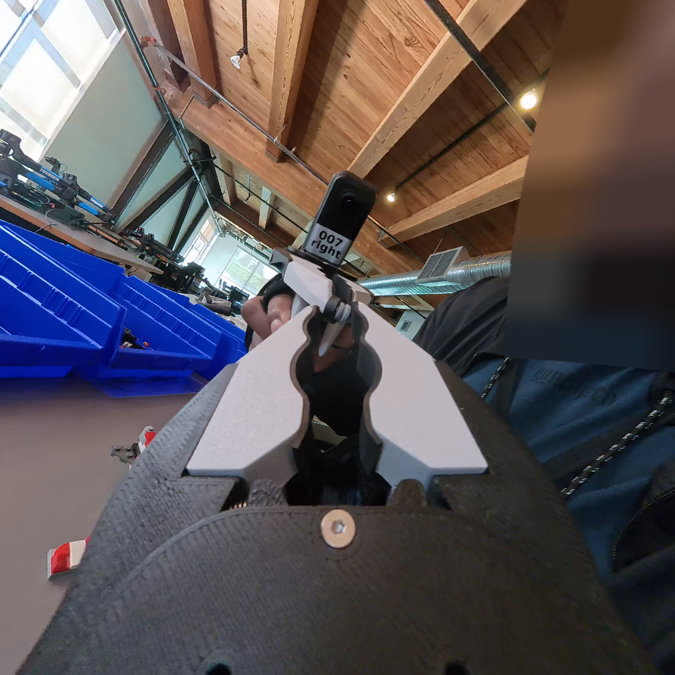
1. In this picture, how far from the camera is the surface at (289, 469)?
~0.071 meters
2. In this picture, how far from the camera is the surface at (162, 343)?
~0.559 meters
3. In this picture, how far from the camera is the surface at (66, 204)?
~2.004 meters
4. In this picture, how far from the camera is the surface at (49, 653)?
~0.041 meters
